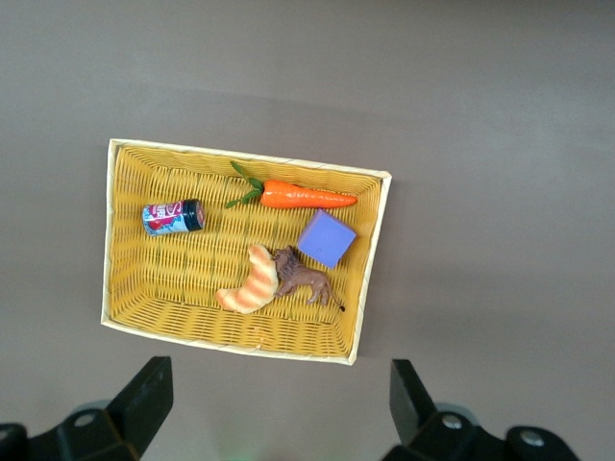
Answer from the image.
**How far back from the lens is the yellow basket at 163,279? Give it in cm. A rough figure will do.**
60 centimetres.

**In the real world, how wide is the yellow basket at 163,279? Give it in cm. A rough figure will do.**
38 centimetres.

